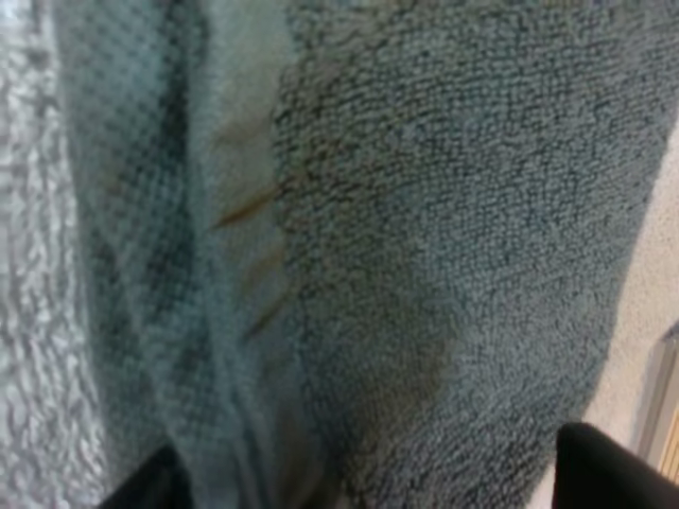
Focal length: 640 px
> Report the depth value at pixel x=633, y=481. Answer in m. Digits only.
0.078
